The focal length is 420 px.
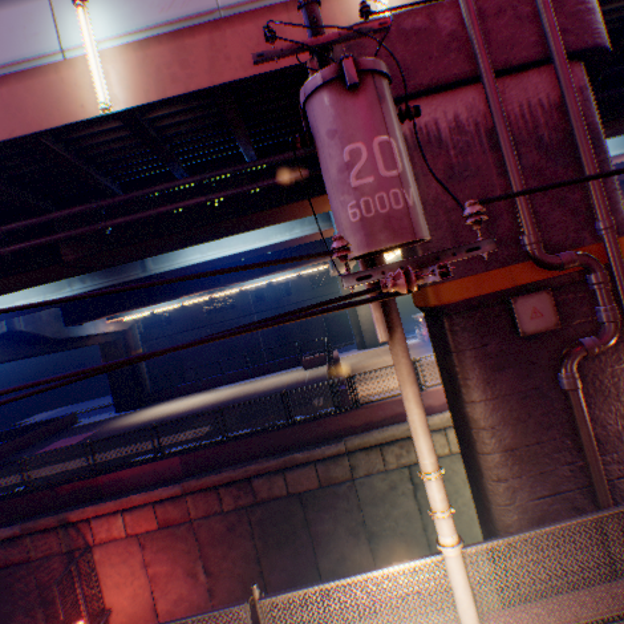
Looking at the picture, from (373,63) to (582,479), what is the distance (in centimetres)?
652

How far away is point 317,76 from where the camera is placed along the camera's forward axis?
3515 mm

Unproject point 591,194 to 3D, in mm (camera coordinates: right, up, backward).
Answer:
(4082, 1723, -6033)

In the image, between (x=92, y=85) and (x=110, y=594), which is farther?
(x=110, y=594)

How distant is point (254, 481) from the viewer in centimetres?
1581

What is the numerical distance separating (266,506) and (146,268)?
387 inches

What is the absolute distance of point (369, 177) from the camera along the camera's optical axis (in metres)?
3.48

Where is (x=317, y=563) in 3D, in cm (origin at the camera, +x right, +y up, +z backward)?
(24, -900, -1588)

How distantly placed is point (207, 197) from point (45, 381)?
8228 mm

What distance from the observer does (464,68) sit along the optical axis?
6.17m

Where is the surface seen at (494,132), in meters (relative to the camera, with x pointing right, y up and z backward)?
(2.71, 2.67, -6.09)

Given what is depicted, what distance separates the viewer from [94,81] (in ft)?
23.4

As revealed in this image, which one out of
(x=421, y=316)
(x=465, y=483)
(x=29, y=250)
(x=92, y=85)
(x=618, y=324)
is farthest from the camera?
(x=421, y=316)

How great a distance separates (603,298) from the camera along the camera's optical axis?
605cm

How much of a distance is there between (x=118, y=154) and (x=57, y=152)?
1389mm

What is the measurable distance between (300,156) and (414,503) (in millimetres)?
12684

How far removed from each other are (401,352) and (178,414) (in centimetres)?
2753

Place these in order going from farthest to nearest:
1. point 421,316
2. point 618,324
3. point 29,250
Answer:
point 421,316 → point 29,250 → point 618,324

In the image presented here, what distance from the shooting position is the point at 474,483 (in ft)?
23.9

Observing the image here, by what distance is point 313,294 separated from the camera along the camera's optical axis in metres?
48.3

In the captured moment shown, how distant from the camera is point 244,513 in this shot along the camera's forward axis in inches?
626

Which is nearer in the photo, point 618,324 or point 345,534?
point 618,324

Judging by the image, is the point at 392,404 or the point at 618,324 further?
the point at 392,404
